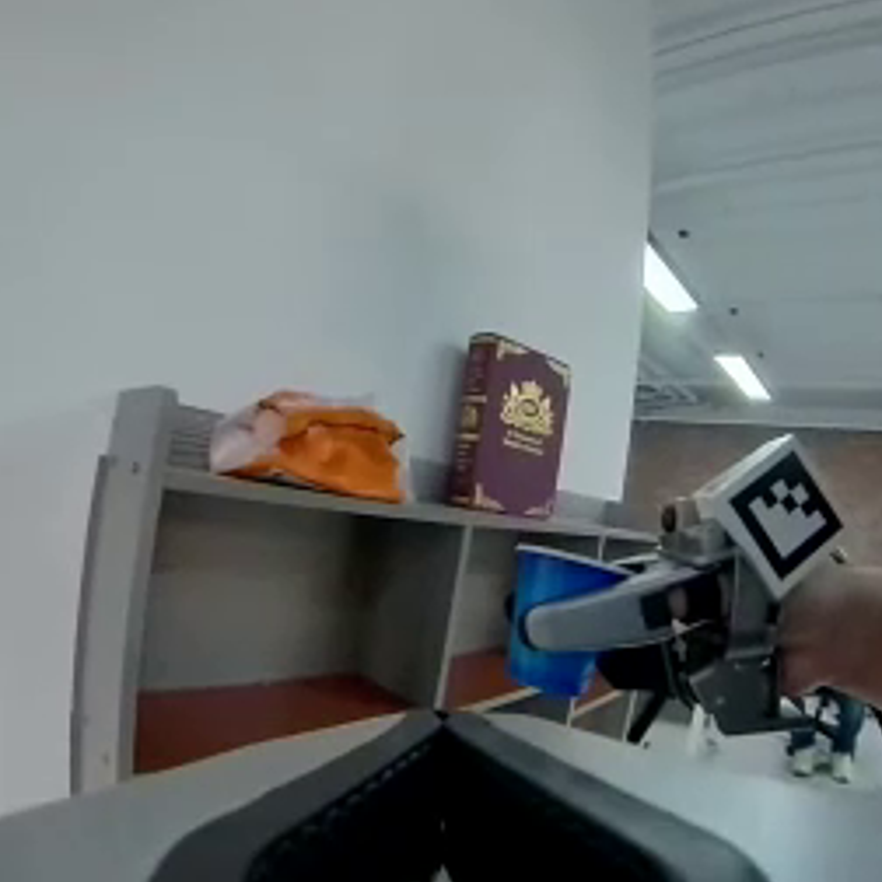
length estimate for the book = 225 millimeters.
